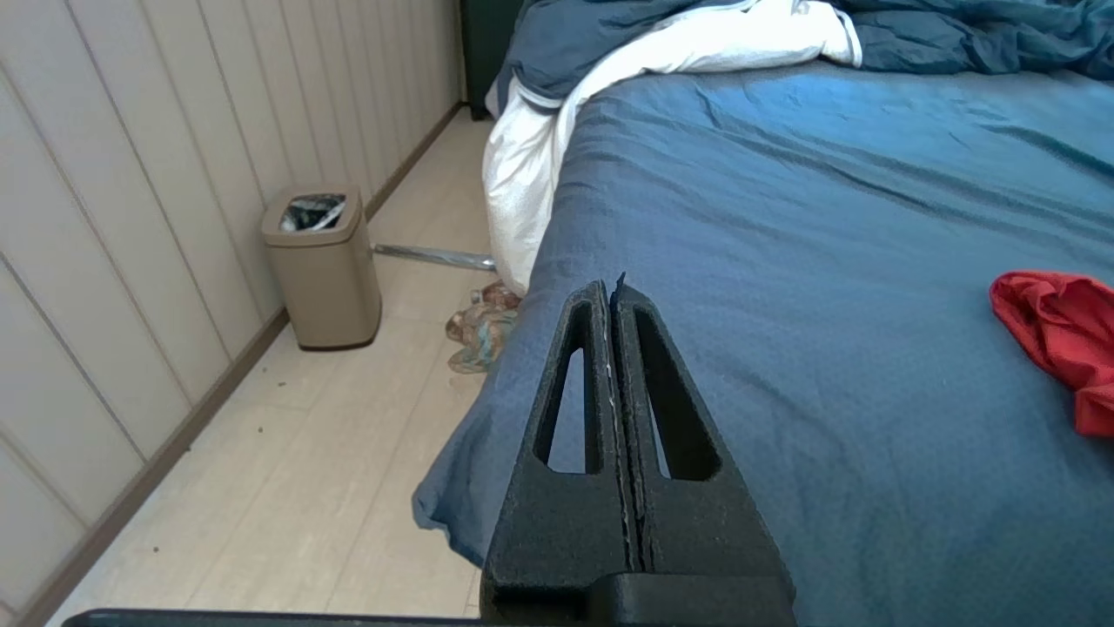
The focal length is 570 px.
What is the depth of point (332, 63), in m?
1.221
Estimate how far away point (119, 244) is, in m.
0.782
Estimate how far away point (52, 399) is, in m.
0.726
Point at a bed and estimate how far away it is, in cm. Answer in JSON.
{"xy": [783, 219], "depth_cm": 53.0}
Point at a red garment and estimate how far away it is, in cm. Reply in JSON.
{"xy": [1057, 334], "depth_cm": 38.8}
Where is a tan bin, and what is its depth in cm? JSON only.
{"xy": [324, 265], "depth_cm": 100.3}
